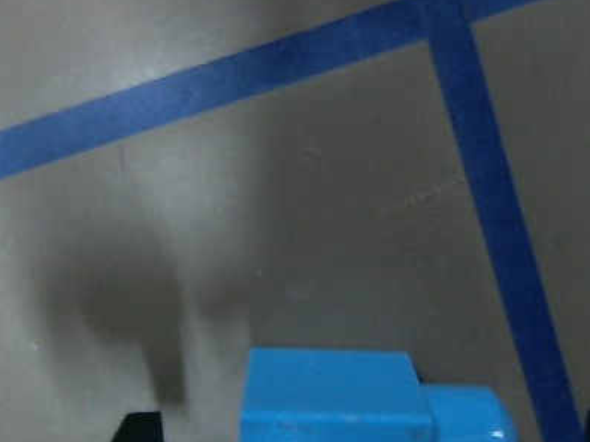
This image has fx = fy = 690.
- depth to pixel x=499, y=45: 0.149 metres.
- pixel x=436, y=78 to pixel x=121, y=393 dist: 0.104 metres.
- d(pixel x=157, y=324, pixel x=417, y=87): 0.081 metres.
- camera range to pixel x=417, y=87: 0.152 metres.
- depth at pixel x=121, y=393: 0.169 metres.
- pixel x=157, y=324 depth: 0.165 metres.
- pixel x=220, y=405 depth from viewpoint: 0.170 metres.
